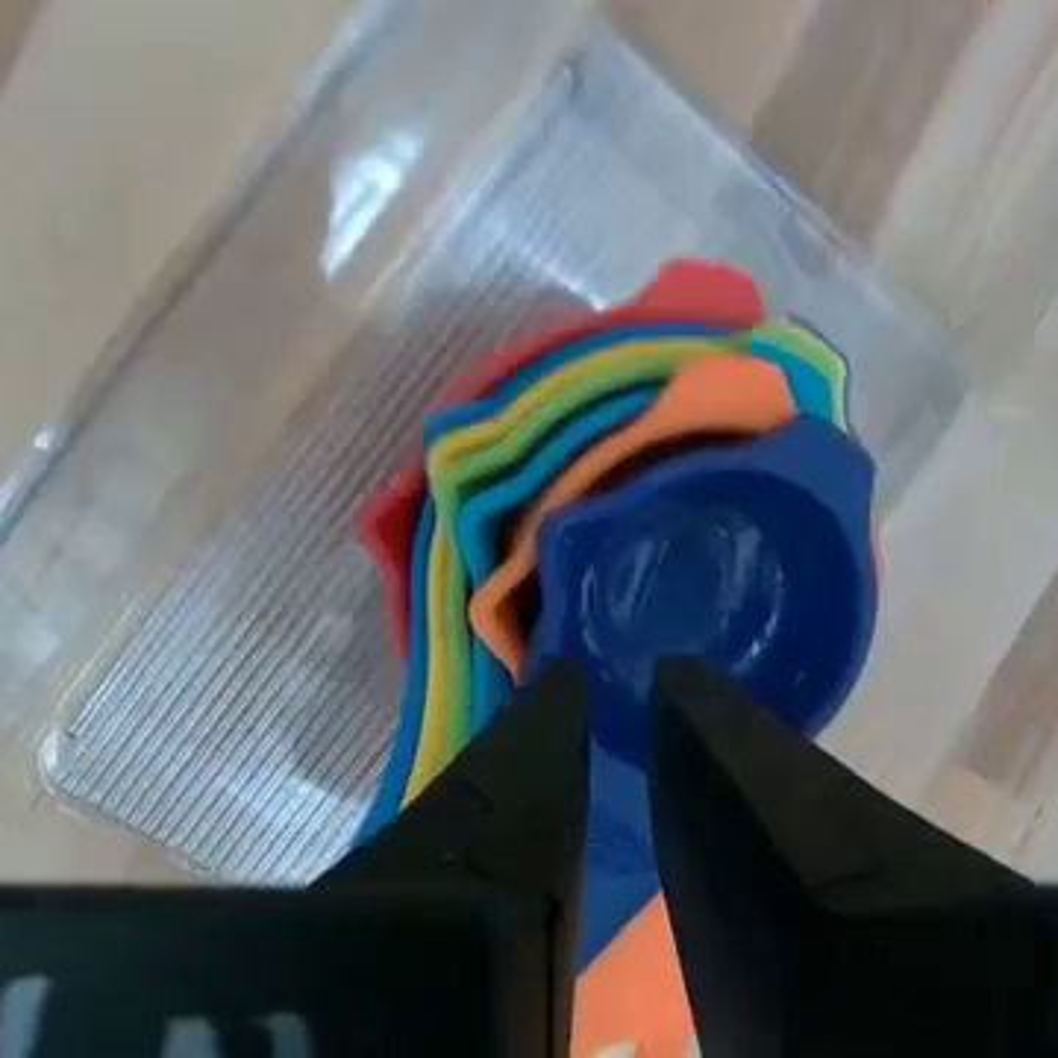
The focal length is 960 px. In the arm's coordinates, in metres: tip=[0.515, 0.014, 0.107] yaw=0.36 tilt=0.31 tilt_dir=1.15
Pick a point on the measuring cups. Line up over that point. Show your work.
Measuring cups: pixel (665, 530)
Spot straight below the gripper: (552, 632)
Gap right in the picture ≈ 0.018 m
Gap up in the picture ≈ 0.014 m
Picture right, in the arm's axes = (cos(yaw), sin(yaw)) = (cos(0.36), sin(0.36)) = (0.936, 0.352)
Picture up, in the arm's axes = (-sin(yaw), cos(yaw)) = (-0.352, 0.936)
Move = gap right * picture right + gap up * picture up = 0.018 * (0.936, 0.352) + 0.014 * (-0.352, 0.936) = (0.012, 0.019) m
Target = tip + move = (0.515, 0.014) + (0.012, 0.019) = (0.527, 0.033) m
Length of the move = sqrt(0.012^2 + 0.019^2) = 0.022 m
Lined up before the move (within 0.02 m)? 0.022 >= 0.02, so no
